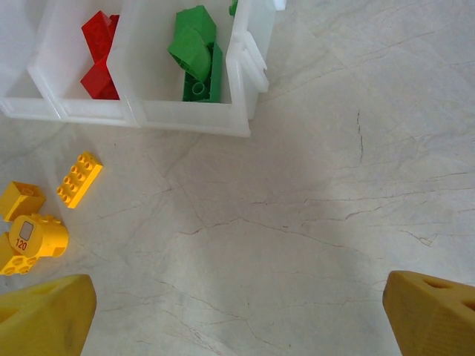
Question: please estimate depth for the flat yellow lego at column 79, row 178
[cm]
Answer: 34.2 cm

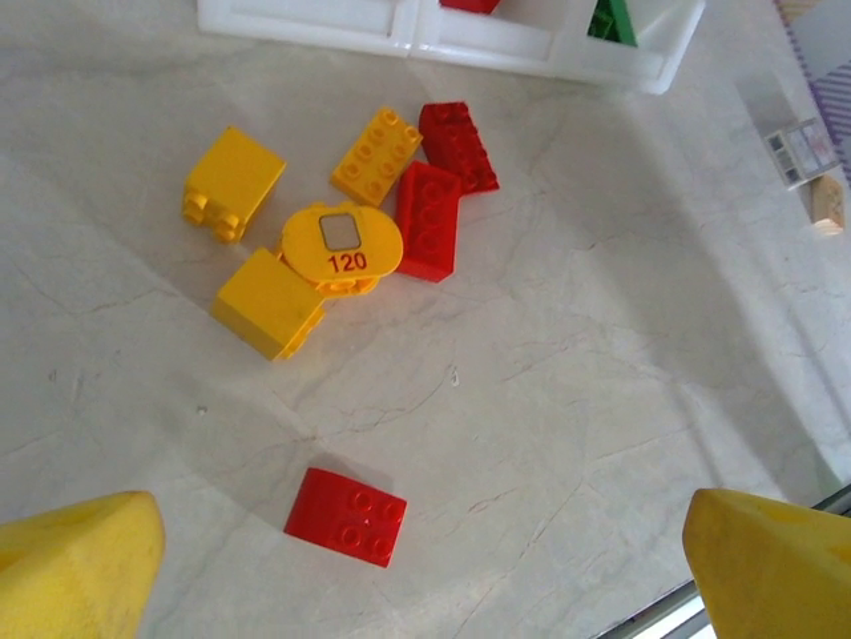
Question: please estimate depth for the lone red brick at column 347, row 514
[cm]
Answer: 23.9 cm

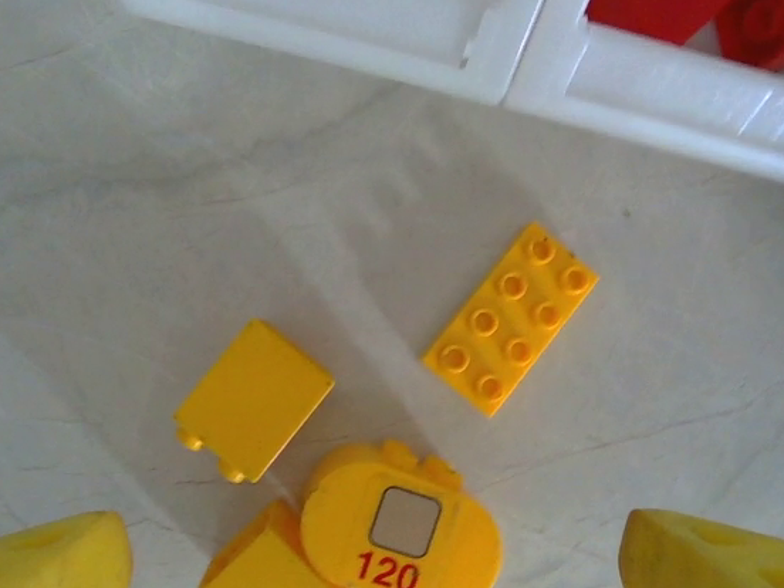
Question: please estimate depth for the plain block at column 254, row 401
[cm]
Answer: 16.4 cm

